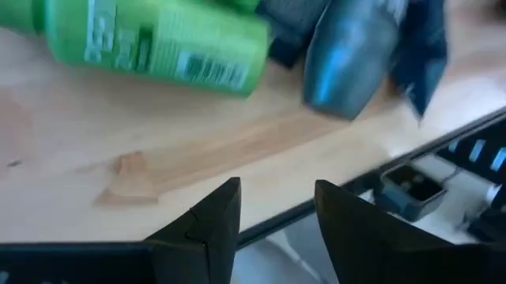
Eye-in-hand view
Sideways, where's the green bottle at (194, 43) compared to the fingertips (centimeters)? About 3.4 centimeters left, I think.
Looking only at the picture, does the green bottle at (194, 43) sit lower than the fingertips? No.
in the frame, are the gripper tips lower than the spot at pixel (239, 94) Yes.
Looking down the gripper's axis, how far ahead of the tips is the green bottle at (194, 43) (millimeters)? 10 millimeters in the pointing direction.
